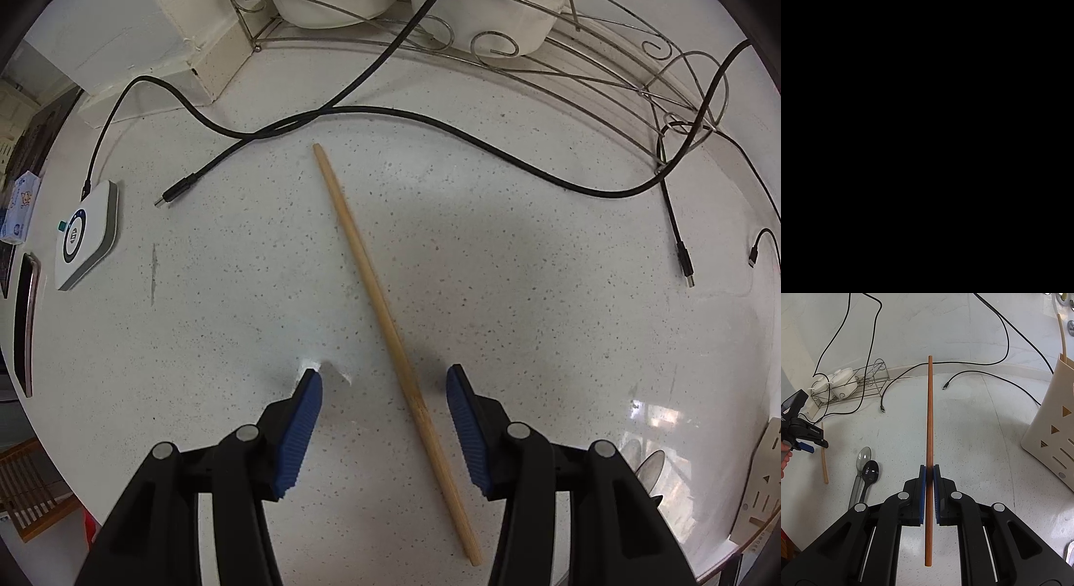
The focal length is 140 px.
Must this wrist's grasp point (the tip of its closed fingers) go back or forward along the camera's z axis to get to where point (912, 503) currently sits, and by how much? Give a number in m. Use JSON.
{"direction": "back", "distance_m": 0.053}

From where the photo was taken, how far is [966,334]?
28.5 cm

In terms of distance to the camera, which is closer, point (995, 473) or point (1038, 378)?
point (995, 473)

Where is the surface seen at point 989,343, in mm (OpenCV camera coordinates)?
(176, -272, 294)

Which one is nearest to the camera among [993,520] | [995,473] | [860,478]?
[993,520]

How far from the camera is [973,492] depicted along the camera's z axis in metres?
0.187

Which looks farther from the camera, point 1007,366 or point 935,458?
point 1007,366

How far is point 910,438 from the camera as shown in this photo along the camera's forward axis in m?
0.266

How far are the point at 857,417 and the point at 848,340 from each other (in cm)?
27.3

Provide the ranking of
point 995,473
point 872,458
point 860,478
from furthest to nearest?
1. point 872,458
2. point 860,478
3. point 995,473

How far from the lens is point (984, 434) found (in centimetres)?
24.3

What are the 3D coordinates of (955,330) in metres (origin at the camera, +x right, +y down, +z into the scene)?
(0.077, -0.293, 0.282)

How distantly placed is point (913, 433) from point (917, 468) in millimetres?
74

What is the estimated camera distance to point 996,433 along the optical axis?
241 mm

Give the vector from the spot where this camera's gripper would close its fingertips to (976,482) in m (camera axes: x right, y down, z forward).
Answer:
(0.073, 0.033, 0.066)

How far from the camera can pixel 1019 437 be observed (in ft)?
0.742

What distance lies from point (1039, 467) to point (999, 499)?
0.100 meters

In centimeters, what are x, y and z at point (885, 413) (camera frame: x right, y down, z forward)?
(-10.1, -6.1, 32.1)

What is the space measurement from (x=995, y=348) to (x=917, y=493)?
42.3 centimetres

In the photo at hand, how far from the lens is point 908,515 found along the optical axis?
6.9 centimetres

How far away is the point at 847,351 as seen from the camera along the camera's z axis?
1.124 feet

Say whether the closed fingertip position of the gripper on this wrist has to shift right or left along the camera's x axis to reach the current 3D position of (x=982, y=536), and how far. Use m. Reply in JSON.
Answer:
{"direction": "right", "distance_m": 0.023}

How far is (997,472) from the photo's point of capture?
0.651 feet

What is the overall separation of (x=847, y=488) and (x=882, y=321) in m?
0.426

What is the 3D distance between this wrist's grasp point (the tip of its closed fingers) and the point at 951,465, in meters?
0.097

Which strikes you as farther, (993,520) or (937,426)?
(937,426)

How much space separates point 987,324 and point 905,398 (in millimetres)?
313
